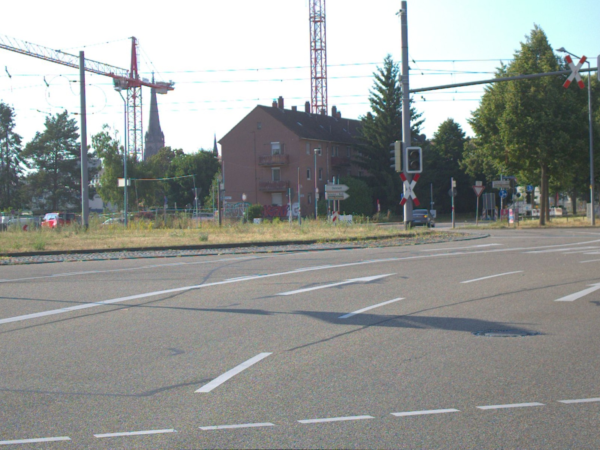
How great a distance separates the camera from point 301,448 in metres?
8.04

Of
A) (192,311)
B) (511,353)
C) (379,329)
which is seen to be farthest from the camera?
(192,311)

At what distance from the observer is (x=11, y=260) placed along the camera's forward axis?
29.5 meters

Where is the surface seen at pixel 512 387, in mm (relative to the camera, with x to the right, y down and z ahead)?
(1735, 1315, 10503)

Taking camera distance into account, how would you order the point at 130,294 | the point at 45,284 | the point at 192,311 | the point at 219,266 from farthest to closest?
the point at 219,266
the point at 45,284
the point at 130,294
the point at 192,311

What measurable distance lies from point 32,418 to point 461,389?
3482 millimetres

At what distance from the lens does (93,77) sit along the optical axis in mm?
61350

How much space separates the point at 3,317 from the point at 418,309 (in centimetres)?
555

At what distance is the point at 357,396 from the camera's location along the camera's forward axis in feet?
33.1

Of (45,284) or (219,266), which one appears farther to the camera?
(219,266)

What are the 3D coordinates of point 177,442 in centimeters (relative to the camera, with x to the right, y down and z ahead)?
(-78, 137, 814)

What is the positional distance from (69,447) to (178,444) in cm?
67

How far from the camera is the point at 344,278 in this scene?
23372mm

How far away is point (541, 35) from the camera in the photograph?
262 ft

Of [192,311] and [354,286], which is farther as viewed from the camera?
[354,286]

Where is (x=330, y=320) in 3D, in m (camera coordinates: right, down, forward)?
(0.39, 1.20, 16.22)

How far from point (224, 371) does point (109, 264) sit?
17095 millimetres

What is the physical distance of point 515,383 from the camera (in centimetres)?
1072

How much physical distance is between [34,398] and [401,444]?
3.26m

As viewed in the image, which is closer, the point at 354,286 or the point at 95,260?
the point at 354,286

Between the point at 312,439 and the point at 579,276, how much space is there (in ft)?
51.5

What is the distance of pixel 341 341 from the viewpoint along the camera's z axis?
13.9m

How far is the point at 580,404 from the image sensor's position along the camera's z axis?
31.7 feet
